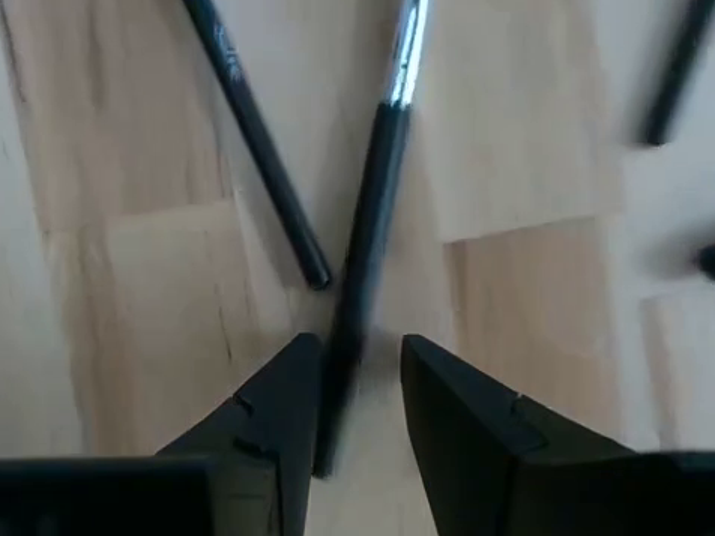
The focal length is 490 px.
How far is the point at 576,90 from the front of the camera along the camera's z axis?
0.115 metres

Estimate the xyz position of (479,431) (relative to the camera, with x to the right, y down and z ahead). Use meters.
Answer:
(0.017, 0.022, 0.068)

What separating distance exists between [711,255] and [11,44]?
16.3 cm

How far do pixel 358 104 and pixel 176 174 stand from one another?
0.142ft

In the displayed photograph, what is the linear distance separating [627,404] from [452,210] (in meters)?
0.062

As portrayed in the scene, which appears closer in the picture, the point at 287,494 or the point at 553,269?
the point at 287,494

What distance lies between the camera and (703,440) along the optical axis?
120 mm

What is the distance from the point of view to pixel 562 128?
0.115 metres

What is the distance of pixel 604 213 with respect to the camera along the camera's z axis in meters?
0.116

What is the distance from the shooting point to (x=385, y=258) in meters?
0.110

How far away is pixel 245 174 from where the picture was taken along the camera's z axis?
0.347 ft

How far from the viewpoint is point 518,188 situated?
11.4 centimetres

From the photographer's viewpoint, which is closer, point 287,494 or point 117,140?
point 287,494

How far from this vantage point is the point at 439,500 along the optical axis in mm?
84

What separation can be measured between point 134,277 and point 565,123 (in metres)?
0.104

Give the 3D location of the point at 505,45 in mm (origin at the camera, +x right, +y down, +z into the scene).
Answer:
(33, -51, 113)

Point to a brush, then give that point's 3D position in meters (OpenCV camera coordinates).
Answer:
(368, 209), at (0.002, -0.013, 0.106)
